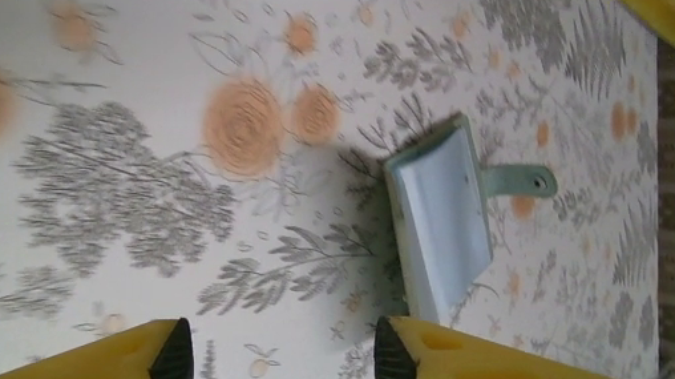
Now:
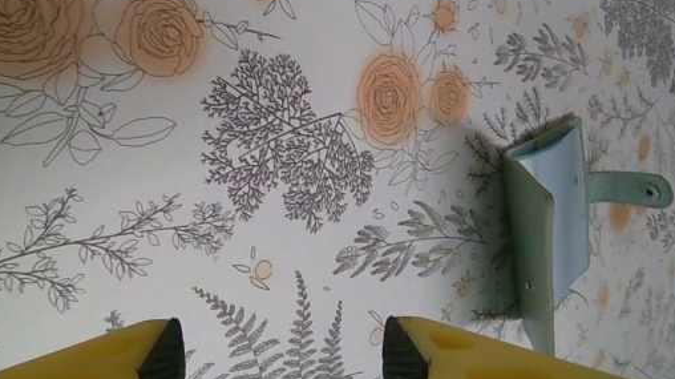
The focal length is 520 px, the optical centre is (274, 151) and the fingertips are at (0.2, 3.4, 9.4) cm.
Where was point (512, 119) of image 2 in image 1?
[391, 127]
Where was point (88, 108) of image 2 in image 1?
out of view
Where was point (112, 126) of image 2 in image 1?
out of view
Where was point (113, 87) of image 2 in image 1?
out of view
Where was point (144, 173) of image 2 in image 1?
out of view
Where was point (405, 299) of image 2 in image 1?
[287, 326]
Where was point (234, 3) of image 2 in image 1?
[43, 57]
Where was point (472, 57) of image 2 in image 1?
[337, 73]
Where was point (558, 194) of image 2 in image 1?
[447, 197]
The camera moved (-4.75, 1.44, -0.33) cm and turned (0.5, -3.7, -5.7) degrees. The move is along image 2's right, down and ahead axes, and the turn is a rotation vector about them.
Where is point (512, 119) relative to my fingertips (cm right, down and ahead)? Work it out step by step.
In image 1: (391, 127)
Lens distortion: small
Corrected for the turn = (391, 127) rotated by (-0.5, 3.7, 5.7) degrees = (428, 145)
Disparity in x = 428 − 512 = -84 px
Pixels from centre = 428 − 274 = 154 px
Depth = (focal length × move right − pixels from centre × move ahead) ÷ disparity = (520 × (-4.75) − 154 × (-0.33)) ÷ (-84) = (-2470 − (-50.82)) ÷ (-84) = -2419.18 ÷ (-84) = 28.8 cm
Right of the camera = (x − centre x) × depth ÷ focal length = (512 − 274) × 28.8 ÷ 520 = 13.2 cm
Down from the camera = (y − centre y) × depth ÷ focal length = (119 − 151) × 28.8 ÷ 520 = -1.8 cm
Offset = (right, down, depth) − fingertips = (13.2, -1.8, 28.8) − (0.2, 3.4, 9.4) = (13.0, -5.2, 19.4) cm
Between the fingers? no
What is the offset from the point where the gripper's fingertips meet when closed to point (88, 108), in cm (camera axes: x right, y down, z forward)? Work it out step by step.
In image 1: out of view, so can't triangulate
Estimated depth ≈ 14.9 cm
Right of the camera = (x − centre x) × depth ÷ focal length = (88 − 274) × 14.9 ÷ 520 = -5.3 cm
Down from the camera = (y − centre y) × depth ÷ focal length = (108 − 151) × 14.9 ÷ 520 = -1.2 cm
Offset = (right, down, depth) − fingertips = (-5.3, -1.2, 14.9) − (0.2, 3.4, 9.4) = (-5.5, -4.6, 5.5) cm
Between the fingers? no
